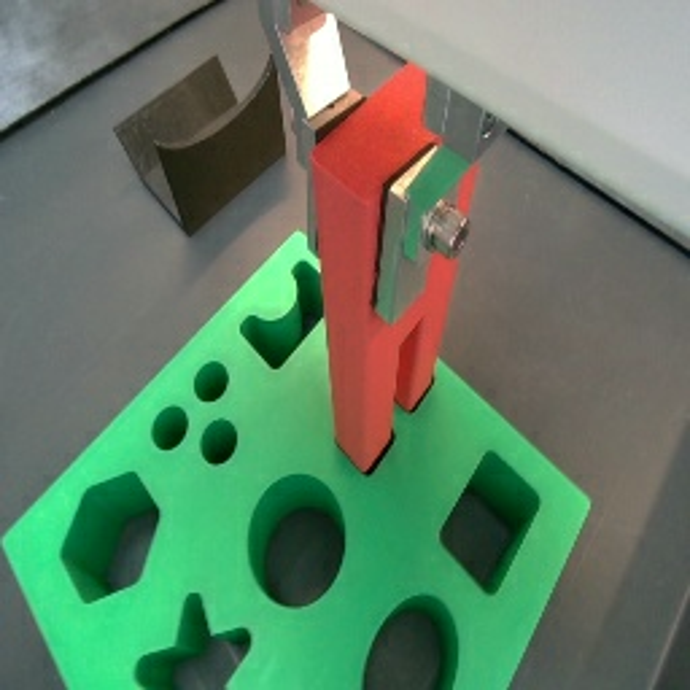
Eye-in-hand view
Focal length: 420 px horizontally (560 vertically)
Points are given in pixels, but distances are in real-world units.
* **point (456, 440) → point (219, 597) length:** 14.2 cm
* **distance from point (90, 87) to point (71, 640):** 44.5 cm
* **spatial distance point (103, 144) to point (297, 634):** 41.1 cm
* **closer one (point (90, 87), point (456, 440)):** Point (456, 440)
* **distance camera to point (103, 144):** 43.0 cm
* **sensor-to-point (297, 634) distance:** 20.3 cm
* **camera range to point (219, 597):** 21.1 cm
